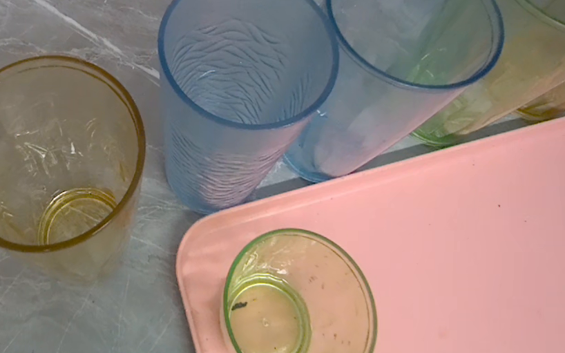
Query: is the surface at (465, 57) nearer to camera compared to the surface at (382, 336)
(yes/no)
Result: Yes
Query: Estimate how far from the lens the surface at (427, 50) is. Give it in cm.
Result: 29.1 cm
Query: Please identify which of the surface at (478, 56) and the surface at (144, 280) is nearest the camera.
Result: The surface at (478, 56)
